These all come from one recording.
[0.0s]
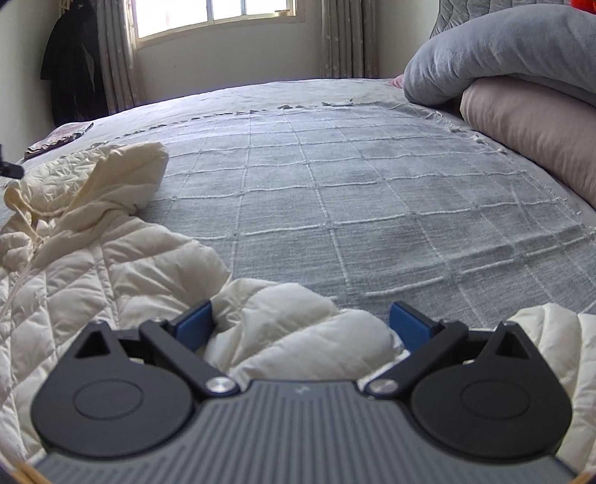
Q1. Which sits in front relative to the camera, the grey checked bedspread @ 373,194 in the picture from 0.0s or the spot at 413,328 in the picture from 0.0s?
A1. The spot at 413,328 in the picture from 0.0s.

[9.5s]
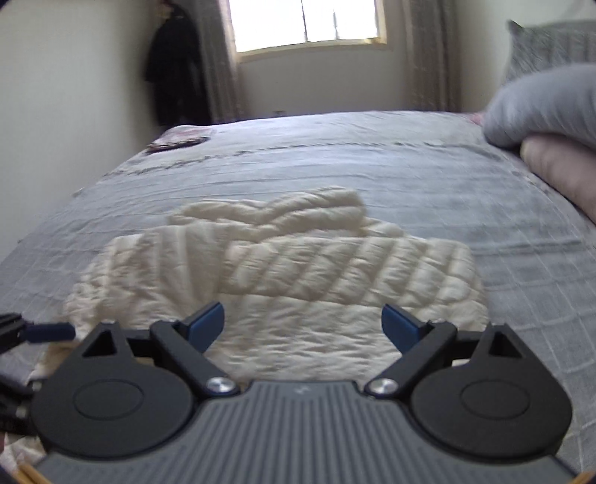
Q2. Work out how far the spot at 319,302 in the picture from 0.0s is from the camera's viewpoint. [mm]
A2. 125mm.

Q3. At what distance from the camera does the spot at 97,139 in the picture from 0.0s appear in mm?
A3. 596mm.

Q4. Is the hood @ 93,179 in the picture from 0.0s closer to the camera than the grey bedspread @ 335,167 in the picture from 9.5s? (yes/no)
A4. Yes.

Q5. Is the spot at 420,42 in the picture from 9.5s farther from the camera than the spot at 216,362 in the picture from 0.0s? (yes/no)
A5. Yes.

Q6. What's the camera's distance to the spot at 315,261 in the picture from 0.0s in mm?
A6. 180mm.

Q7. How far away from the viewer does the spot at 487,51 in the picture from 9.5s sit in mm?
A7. 1271mm.

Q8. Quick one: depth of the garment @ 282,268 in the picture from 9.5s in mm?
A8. 274mm.

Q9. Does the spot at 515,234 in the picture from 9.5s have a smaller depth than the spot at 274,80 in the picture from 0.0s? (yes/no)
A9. Yes.

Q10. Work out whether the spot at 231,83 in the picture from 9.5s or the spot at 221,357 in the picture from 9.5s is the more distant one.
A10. The spot at 231,83 in the picture from 9.5s.

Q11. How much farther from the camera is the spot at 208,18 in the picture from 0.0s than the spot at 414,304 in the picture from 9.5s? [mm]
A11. 1357mm.

